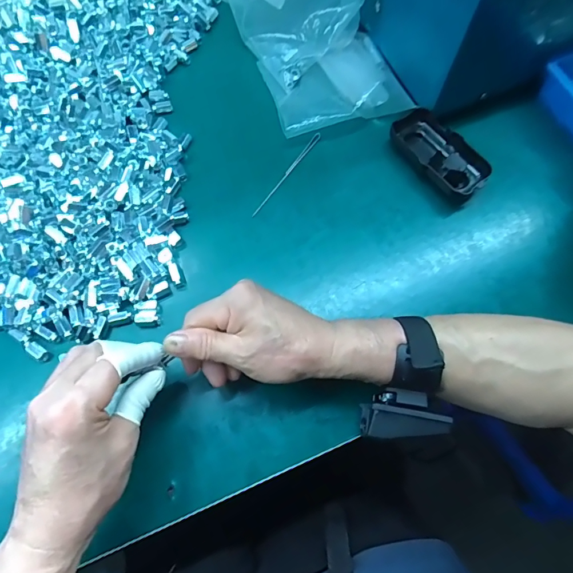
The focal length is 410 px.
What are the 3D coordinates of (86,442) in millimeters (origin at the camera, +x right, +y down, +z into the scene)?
(-126, 98, 260)

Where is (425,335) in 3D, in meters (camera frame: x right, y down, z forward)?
(0.107, 0.038, 0.318)

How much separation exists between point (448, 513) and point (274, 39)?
37.98 inches

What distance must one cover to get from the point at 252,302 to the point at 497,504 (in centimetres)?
88.8

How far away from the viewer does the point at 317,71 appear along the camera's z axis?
19.26 inches

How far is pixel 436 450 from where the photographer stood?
95.5 centimetres

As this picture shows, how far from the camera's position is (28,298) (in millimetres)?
382

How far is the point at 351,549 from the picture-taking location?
0.442 metres

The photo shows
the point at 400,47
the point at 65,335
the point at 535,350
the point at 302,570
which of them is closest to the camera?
the point at 535,350

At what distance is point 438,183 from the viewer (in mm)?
423

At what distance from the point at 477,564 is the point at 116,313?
90.7 cm

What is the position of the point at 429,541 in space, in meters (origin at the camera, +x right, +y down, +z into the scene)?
(0.160, 0.286, 0.464)

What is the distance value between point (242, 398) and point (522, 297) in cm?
28.5

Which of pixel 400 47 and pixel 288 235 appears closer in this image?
pixel 288 235

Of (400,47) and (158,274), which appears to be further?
(400,47)

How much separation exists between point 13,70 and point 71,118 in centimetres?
9.1

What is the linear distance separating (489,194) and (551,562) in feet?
2.686

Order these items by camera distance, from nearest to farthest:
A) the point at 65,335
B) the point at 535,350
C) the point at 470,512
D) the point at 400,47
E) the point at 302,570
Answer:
the point at 535,350 → the point at 65,335 → the point at 302,570 → the point at 400,47 → the point at 470,512

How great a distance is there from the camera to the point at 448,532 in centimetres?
88.6

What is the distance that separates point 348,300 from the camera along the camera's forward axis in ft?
1.307

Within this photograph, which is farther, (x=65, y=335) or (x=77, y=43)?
(x=77, y=43)

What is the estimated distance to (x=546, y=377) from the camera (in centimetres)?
30.5

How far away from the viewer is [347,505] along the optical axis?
1.570 ft
